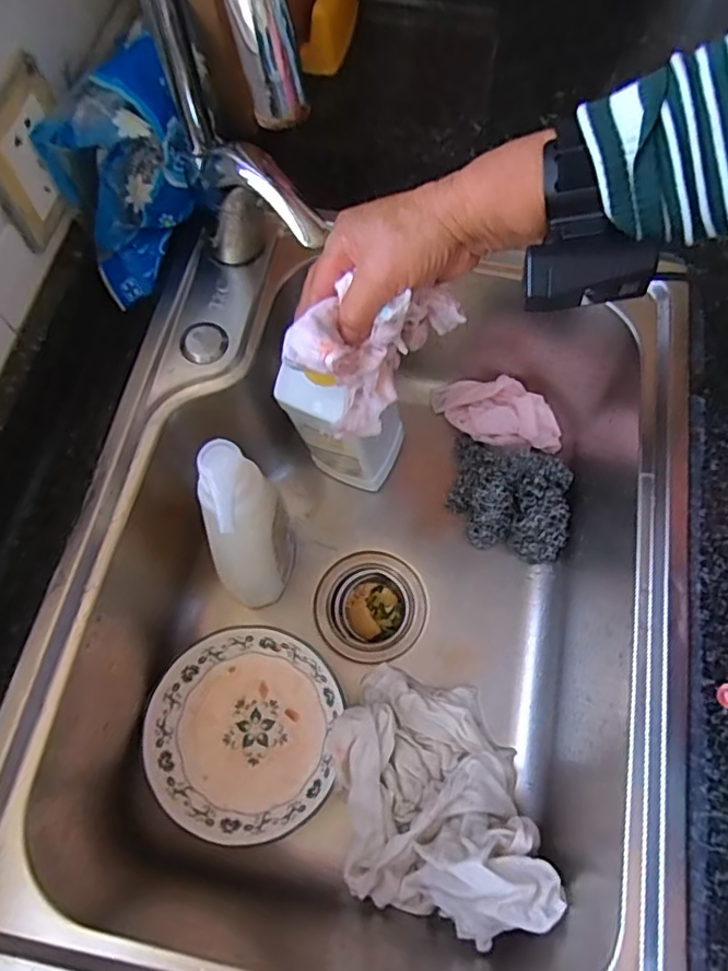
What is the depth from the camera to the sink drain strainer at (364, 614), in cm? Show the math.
Edges: (312, 607), (429, 607)
True size across the view ≈ 11.9 cm
Apparent size = 429 − 312 = 117 px
Focal length ≈ 620 px
Distance = focal length × true size / apparent size = 620 × 11.9 / 117 = 63.1 cm
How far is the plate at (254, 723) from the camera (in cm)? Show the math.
Edges: (241, 627), (241, 846)
True size across the view ≈ 19.5 cm
Apparent size = 846 − 627 = 219 px
Distance = focal length × true size / apparent size = 620 × 19.5 / 219 = 55.2 cm
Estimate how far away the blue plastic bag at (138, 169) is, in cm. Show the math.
Edges: (145, 30), (122, 309)
True size across the view ≈ 21.1 cm
Apparent size = √((145 − 122)² + (309 − 30)²) = 280 px
Distance = focal length × true size / apparent size = 620 × 21.1 / 280 = 46.7 cm
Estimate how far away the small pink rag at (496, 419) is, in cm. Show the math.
Edges: (432, 401), (556, 418)
True size across the view ≈ 13.1 cm
Apparent size = √((556 − 432)² + (418 − 401)²) = 125 px
Distance = focal length × true size / apparent size = 620 × 13.1 / 125 = 65.0 cm
